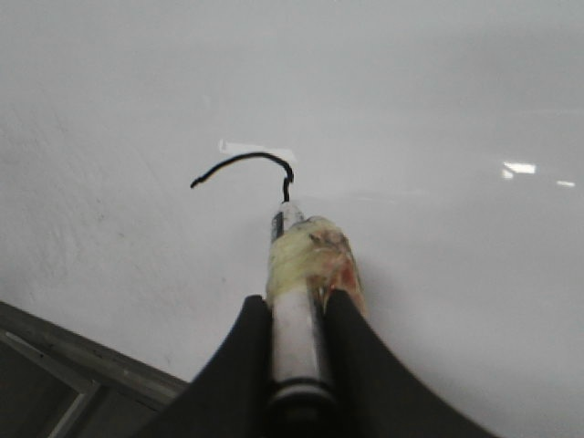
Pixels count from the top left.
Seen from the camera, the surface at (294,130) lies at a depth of 19cm.
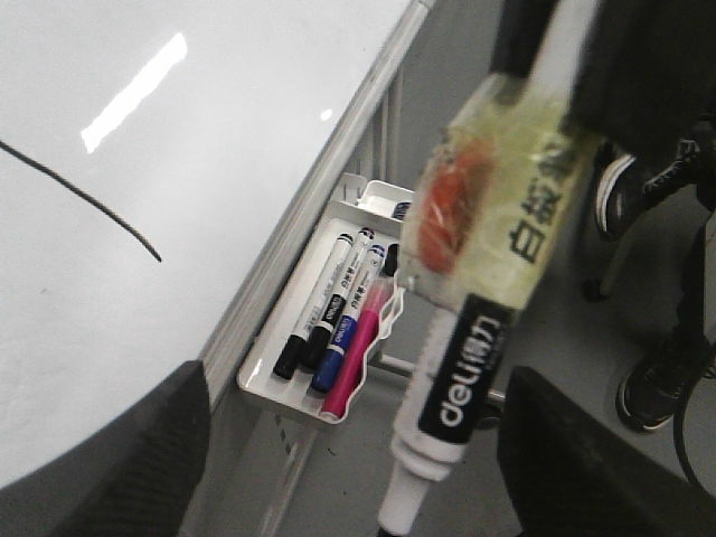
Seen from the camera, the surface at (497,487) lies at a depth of 104cm.
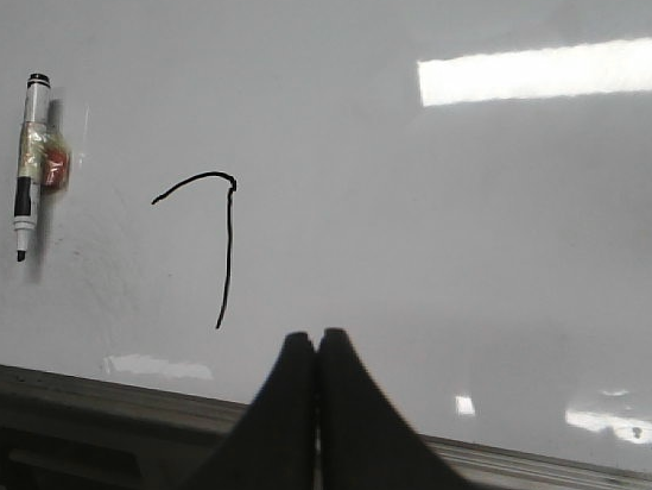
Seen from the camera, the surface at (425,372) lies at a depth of 31cm.
